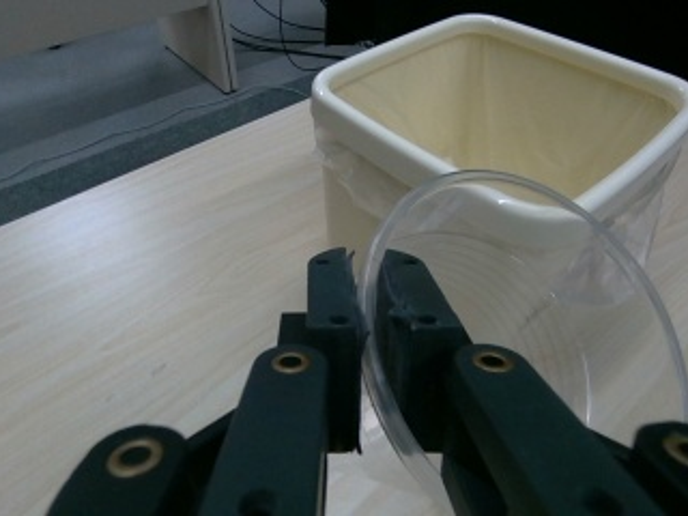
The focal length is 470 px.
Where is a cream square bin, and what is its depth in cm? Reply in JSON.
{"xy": [480, 93], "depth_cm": 33.3}
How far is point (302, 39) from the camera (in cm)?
211.2
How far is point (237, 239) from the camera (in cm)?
37.5
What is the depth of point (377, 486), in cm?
25.4
